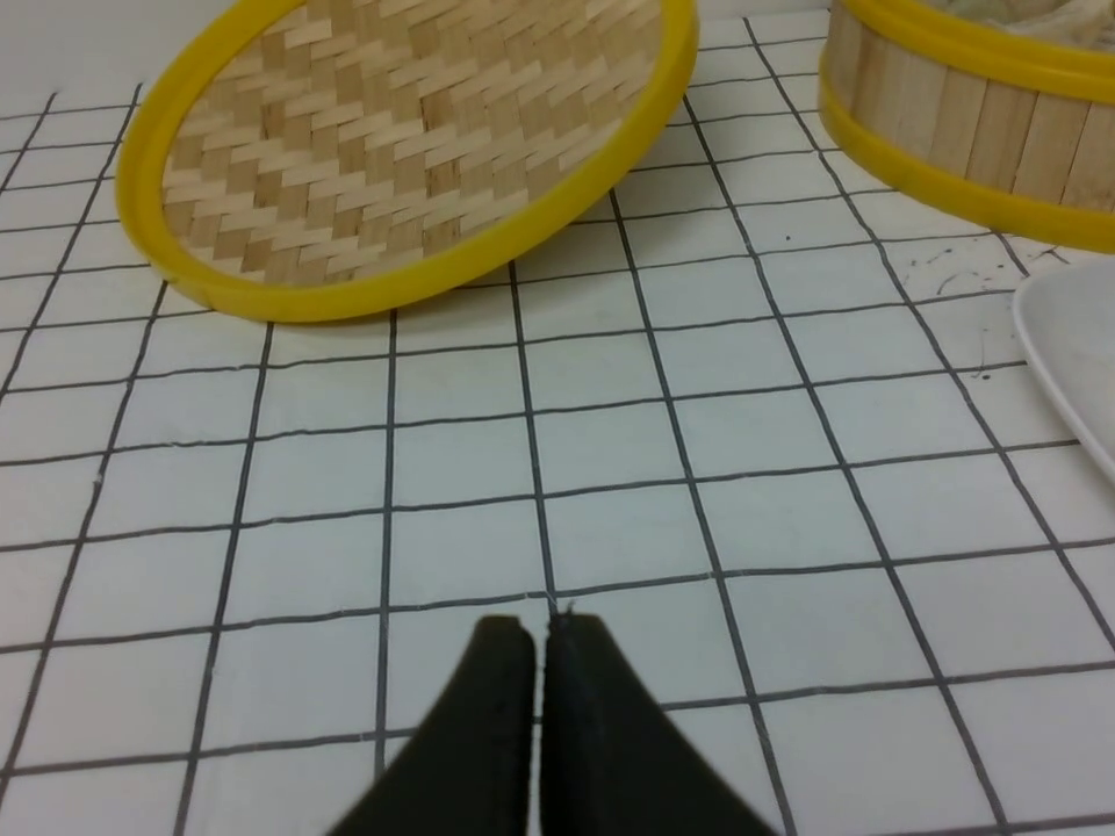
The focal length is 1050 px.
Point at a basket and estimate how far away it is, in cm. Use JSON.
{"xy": [1076, 146], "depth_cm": 38.2}
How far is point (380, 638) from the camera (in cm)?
29.1
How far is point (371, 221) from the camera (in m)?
0.437
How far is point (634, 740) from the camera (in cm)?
8.7
